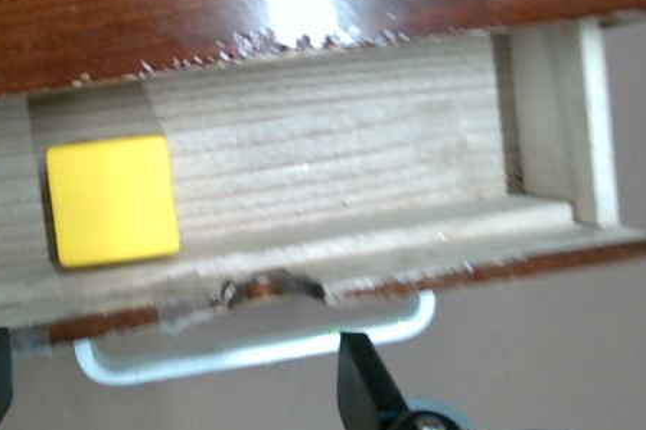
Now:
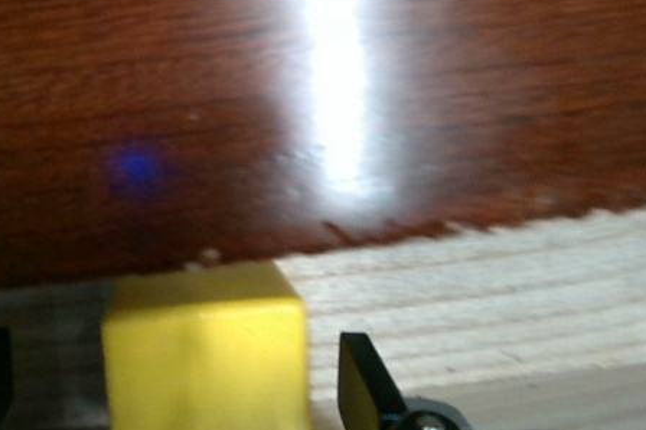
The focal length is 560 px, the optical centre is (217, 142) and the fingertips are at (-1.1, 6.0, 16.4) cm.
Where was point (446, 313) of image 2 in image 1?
[291, 174]
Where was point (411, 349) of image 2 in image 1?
[269, 200]
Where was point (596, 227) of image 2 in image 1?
[389, 110]
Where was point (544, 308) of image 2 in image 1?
[360, 168]
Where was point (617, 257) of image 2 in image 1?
[408, 131]
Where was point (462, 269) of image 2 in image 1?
[300, 143]
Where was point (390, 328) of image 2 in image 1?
[252, 185]
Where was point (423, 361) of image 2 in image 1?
[277, 208]
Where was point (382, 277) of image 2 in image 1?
[245, 151]
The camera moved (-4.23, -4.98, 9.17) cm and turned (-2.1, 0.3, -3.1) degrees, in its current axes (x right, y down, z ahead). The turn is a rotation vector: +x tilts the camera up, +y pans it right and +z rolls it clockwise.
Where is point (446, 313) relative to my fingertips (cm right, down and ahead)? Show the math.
Same point in image 1: (291, 174)
Lens distortion: small
Corrected for the turn = (291, 174) rotated by (2.1, -0.3, 3.1) degrees = (287, 157)
Parallax in x = 287 − 446 = -159 px
Pixels from centre = 287 − 217 = 70 px
Depth = (focal length × move right − pixels from centre × move ahead) ÷ parallax = (560 × (-4.23) − 70 × 9.17) ÷ (-159) = (-2368.8 − 641.9) ÷ (-159) = -3010.7 ÷ (-159) = 18.9 cm
Right of the camera = (x − centre x) × depth ÷ focal length = (446 − 217) × 18.9 ÷ 560 = 7.7 cm
Down from the camera = (y − centre y) × depth ÷ focal length = (313 − 142) × 18.9 ÷ 560 = 5.8 cm
Offset = (right, down, depth) − fingertips = (7.7, 5.8, 18.9) − (-1.1, 6.0, 16.4) = (8.8, -0.2, 2.5) cm
Is that point where the fingertips would close? no
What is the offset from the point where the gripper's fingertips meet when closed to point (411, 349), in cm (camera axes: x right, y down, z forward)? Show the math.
Same point in image 1: (269, 200)
Lens distortion: small
Corrected for the turn = (269, 200) rotated by (2.1, -0.3, 3.1) degrees = (263, 182)
Parallax in y = 182 − 349 = -167 px
Pixels from centre = 182 − 142 = 40 px
Depth = (focal length × move down − pixels from centre × move ahead) ÷ parallax = (560 × (-4.98) − 40 × 9.17) ÷ (-167) = (-2788.8 − 366.8) ÷ (-167) = -3155.6 ÷ (-167) = 18.9 cm
Right of the camera = (x − centre x) × depth ÷ focal length = (411 − 217) × 18.9 ÷ 560 = 6.5 cm
Down from the camera = (y − centre y) × depth ÷ focal length = (349 − 142) × 18.9 ÷ 560 = 7.0 cm
Offset = (right, down, depth) − fingertips = (6.5, 7.0, 18.9) − (-1.1, 6.0, 16.4) = (7.6, 1.0, 2.5) cm
Is that point where the fingertips would close? no
